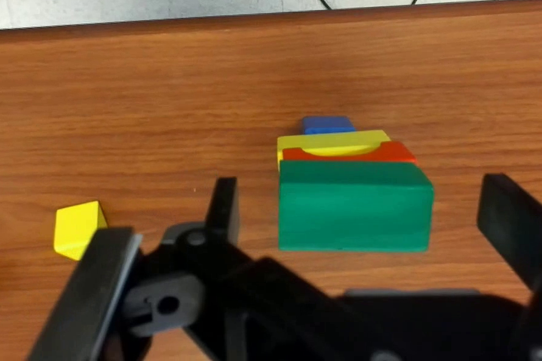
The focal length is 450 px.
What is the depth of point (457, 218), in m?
0.301
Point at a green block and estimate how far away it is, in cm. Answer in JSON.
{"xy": [354, 203], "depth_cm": 18.2}
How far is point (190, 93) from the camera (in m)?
0.280
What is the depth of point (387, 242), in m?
0.185
